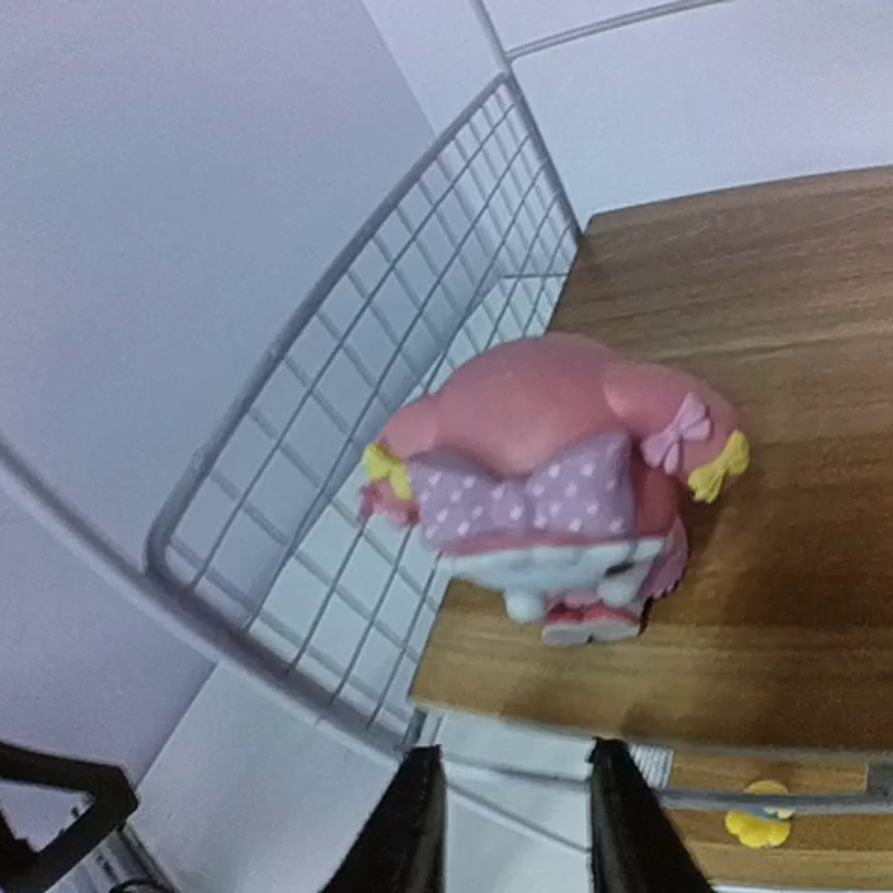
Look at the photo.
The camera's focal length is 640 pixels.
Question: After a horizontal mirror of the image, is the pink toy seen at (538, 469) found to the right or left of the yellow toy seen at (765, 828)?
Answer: right

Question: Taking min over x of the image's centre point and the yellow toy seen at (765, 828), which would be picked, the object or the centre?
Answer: the centre

